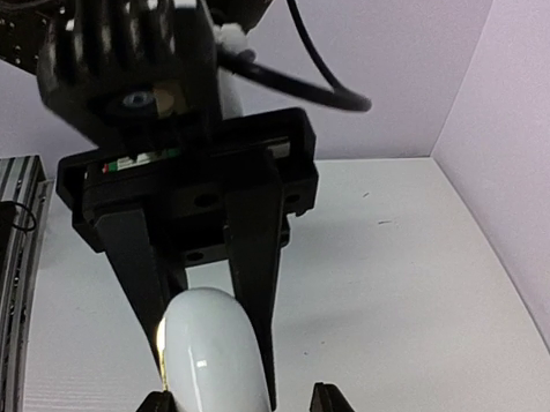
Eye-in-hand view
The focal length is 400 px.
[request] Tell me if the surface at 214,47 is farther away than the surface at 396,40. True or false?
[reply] False
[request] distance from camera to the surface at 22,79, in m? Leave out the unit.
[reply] 0.48
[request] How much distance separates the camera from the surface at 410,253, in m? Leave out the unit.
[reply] 0.58
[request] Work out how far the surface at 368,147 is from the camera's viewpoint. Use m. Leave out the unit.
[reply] 0.73
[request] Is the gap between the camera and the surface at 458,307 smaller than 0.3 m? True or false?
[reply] False
